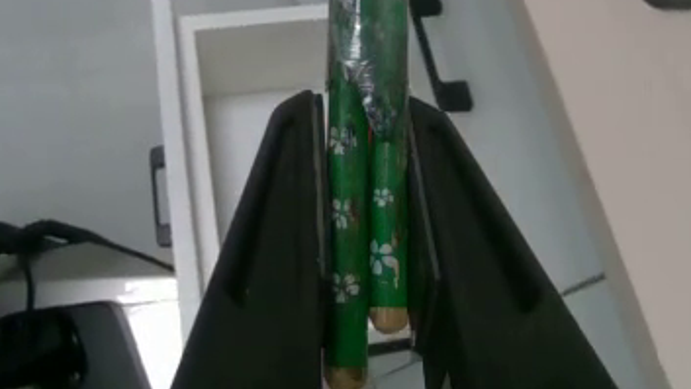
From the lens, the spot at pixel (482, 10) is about 404 millimeters away.
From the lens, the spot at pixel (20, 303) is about 787 millimeters away.
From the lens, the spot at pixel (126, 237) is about 1051 millimeters away.
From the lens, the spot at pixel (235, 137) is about 725 millimeters away.
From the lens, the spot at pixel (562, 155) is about 317 millimeters away.
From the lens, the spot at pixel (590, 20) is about 336 millimeters away.
